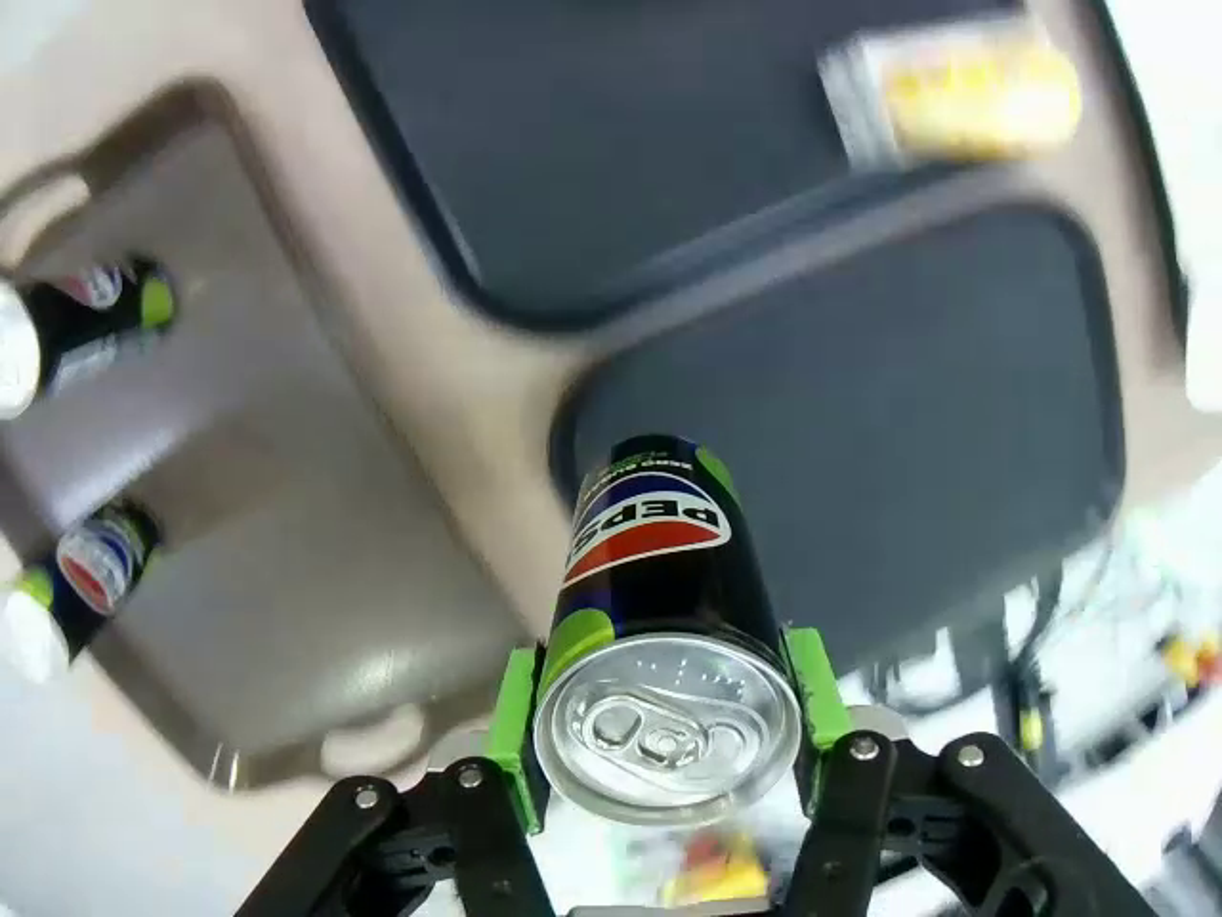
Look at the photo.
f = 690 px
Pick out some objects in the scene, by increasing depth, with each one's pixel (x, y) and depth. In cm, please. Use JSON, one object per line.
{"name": "black tray", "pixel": [566, 163], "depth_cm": 29.7}
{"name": "black tray", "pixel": [919, 428], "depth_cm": 36.5}
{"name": "brown metal tray", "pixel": [310, 581], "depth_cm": 36.6}

